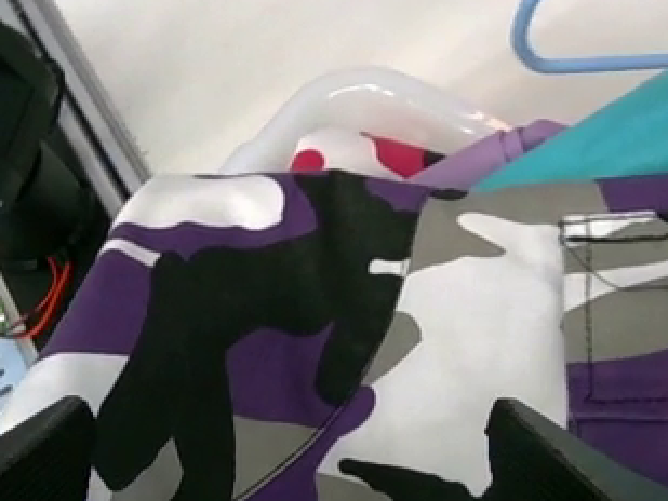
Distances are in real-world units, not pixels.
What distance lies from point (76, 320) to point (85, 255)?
0.742 feet

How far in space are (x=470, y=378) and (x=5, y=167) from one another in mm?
227

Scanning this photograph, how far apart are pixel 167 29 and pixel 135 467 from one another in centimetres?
36.5

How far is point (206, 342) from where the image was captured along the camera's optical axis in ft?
0.866

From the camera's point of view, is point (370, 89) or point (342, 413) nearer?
point (342, 413)

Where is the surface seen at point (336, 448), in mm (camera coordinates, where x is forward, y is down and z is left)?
(266, 63, -1)

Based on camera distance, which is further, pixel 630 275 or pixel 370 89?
pixel 370 89

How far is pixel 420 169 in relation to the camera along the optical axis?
1.121ft

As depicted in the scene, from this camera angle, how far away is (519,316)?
0.267 meters

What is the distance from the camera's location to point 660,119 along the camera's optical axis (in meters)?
0.269

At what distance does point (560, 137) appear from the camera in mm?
286

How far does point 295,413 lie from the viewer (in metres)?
0.268

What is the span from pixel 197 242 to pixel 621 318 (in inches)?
5.26

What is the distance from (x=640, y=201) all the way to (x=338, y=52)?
280 mm

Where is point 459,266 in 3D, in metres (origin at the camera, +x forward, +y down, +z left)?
(0.276, 0.006, -0.040)

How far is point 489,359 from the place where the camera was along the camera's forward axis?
26.5cm

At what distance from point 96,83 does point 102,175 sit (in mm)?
79

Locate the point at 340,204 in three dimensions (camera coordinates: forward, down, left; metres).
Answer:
(0.290, -0.015, -0.002)

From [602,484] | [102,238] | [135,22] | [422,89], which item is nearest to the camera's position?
[602,484]

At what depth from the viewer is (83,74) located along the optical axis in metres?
0.555

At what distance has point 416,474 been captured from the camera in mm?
259

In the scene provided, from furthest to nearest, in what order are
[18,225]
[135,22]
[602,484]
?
[135,22], [18,225], [602,484]

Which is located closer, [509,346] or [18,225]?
[509,346]
